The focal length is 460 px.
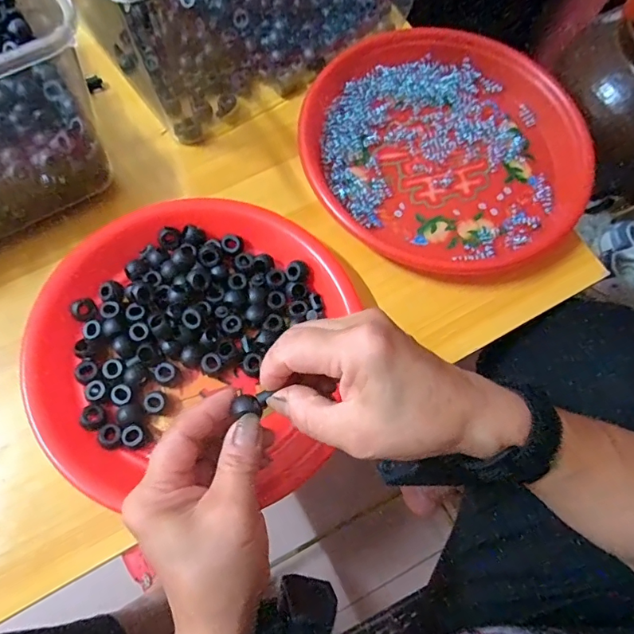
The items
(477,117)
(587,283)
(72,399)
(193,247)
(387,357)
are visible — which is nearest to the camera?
(387,357)

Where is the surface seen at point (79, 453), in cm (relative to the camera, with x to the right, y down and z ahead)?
(-15.5, 9.0, 29.1)

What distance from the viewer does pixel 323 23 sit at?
45.6 centimetres

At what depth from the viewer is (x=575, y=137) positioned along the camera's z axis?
0.42 metres

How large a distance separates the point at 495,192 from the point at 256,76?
0.771 ft

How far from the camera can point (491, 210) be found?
1.330 feet

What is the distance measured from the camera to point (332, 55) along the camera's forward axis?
1.453 ft

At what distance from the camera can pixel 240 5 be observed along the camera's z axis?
1.434 feet

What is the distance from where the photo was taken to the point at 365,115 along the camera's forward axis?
1.397 feet

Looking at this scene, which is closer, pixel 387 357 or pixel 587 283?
pixel 387 357

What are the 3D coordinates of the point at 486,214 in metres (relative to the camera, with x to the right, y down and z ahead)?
(0.142, -0.085, 0.403)

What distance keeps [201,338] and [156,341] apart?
1.23 inches

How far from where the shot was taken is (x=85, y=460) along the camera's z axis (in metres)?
0.29

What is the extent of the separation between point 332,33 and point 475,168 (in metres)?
0.19

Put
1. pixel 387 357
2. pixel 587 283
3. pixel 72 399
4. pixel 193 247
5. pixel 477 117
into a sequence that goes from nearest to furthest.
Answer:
pixel 387 357, pixel 72 399, pixel 193 247, pixel 587 283, pixel 477 117

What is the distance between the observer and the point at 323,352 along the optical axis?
21.6 centimetres

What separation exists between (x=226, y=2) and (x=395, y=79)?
16.4 centimetres

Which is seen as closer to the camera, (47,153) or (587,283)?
(47,153)

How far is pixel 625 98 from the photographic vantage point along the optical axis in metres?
0.74

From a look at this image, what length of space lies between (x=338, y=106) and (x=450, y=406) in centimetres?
31.0

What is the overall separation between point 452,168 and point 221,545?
1.158 ft

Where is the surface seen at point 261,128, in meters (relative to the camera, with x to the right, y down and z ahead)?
(-0.049, -0.164, 0.423)

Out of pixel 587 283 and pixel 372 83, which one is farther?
pixel 372 83
